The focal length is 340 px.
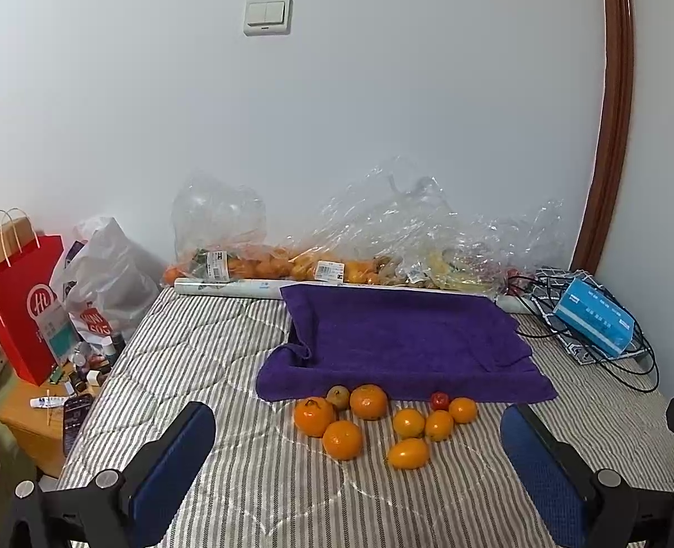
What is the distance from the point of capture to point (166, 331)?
490 mm

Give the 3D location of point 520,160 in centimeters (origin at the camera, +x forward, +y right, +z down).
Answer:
(64.9, 39.7, -26.0)

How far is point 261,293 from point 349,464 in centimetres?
34.4

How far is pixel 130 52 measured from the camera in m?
0.505

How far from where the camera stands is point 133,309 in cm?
62.6

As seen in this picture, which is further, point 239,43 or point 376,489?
point 239,43

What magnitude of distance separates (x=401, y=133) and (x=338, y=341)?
0.417 metres

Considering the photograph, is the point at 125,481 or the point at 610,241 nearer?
the point at 125,481

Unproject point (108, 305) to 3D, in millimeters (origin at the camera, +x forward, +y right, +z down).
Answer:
(570, -456, 50)

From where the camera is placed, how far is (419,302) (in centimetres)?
56.1

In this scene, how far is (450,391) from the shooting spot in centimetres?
38.6

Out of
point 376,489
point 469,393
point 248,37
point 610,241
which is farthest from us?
point 610,241

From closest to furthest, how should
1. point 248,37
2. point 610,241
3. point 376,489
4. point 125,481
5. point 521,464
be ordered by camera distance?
point 125,481
point 521,464
point 376,489
point 248,37
point 610,241

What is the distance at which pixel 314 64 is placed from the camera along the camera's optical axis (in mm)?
560

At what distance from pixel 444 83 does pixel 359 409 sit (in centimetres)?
60.2

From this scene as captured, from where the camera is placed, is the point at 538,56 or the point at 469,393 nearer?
the point at 469,393

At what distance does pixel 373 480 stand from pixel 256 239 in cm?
47.1

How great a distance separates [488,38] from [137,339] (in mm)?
852

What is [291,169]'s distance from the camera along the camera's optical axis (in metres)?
0.647

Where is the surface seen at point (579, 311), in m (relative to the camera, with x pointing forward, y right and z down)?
(0.488, 0.421, 0.056)

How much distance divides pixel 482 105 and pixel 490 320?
1.422 ft

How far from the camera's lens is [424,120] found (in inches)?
24.18

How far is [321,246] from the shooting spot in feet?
2.162
